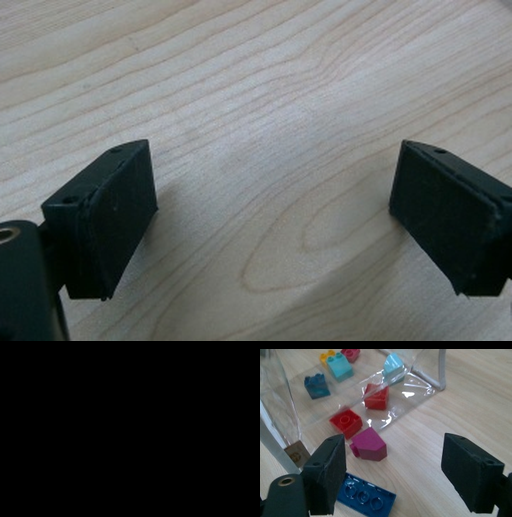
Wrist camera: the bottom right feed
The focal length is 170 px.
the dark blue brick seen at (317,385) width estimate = 0.031 m
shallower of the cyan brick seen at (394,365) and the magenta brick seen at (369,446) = the magenta brick
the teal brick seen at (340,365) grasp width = 0.035 m
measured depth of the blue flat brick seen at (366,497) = 0.177 m
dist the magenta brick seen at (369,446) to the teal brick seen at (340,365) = 0.167 m
